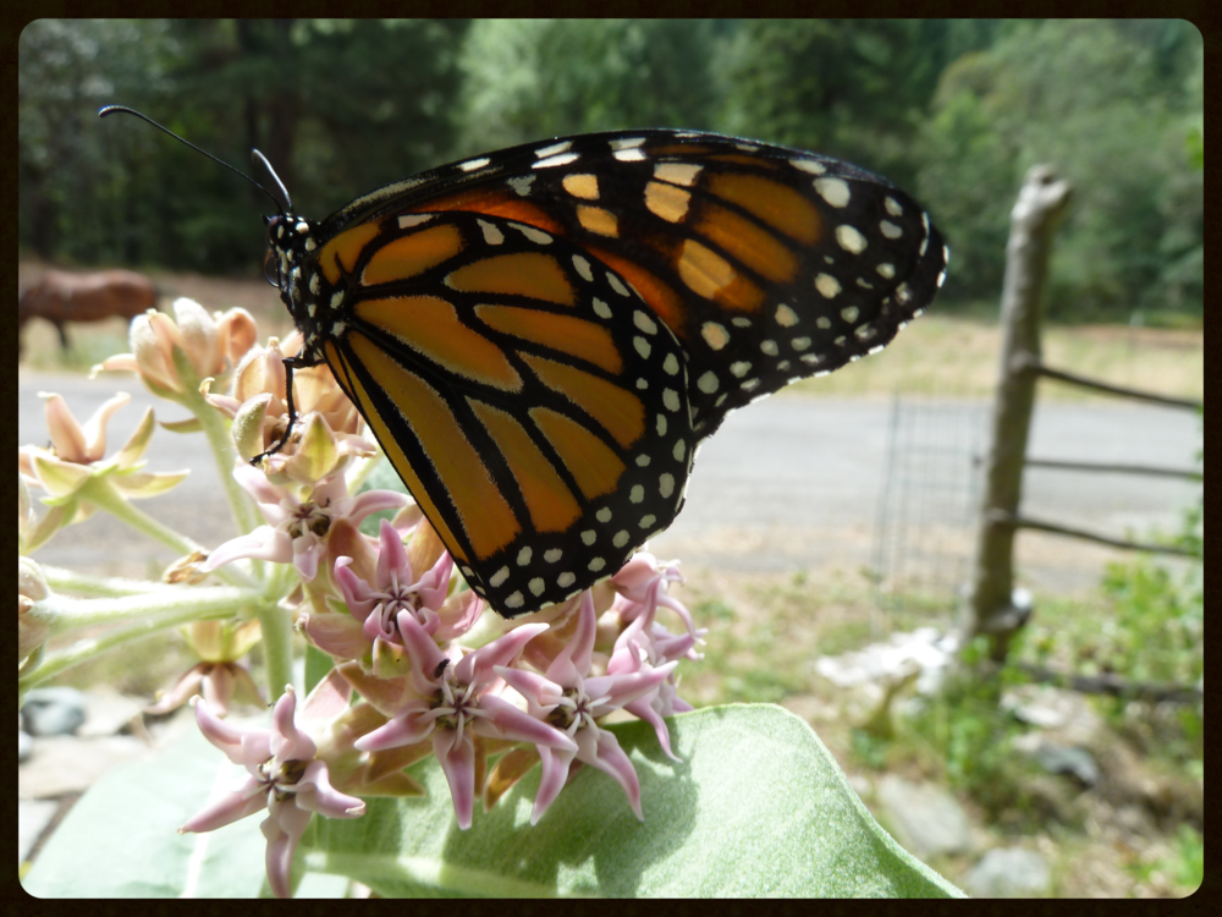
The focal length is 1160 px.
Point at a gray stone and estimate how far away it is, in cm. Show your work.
Location: (924, 817)
Edges: (879, 783), (968, 849)
Size in the image = √((968 - 879)² + (849 - 783)²) = 111 px
Physical size ≈ 20.0 cm
Depth = focal length · physical size / size in the image = 1160 · 20.0 / 111 = 209.0 cm
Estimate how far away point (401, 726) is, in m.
0.795
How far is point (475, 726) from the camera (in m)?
0.805
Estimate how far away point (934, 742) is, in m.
2.311
